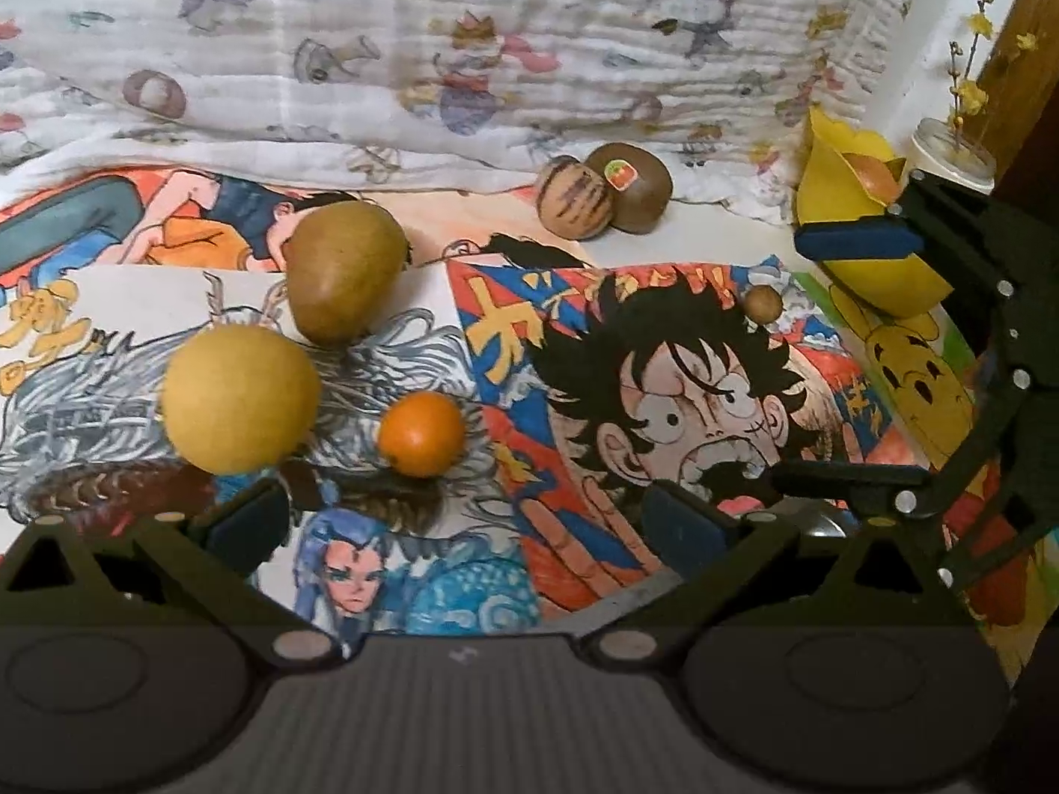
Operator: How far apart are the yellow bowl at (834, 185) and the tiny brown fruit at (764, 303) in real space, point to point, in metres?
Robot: Measured in 3D, the distance from the yellow bowl at (834, 185) to the tiny brown fruit at (764, 303) is 0.144m.
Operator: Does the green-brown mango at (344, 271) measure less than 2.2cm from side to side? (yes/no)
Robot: no
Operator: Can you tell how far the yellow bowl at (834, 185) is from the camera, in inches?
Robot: The yellow bowl at (834, 185) appears at a camera distance of 14.0in.
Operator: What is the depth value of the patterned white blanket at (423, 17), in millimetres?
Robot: The z-distance from the camera to the patterned white blanket at (423, 17) is 259mm.
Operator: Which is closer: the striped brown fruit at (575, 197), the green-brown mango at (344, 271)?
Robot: Between the striped brown fruit at (575, 197) and the green-brown mango at (344, 271), the one more in the foreground is the green-brown mango.
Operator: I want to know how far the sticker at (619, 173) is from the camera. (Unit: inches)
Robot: Looking through the camera, the sticker at (619, 173) is about 13.4in away.
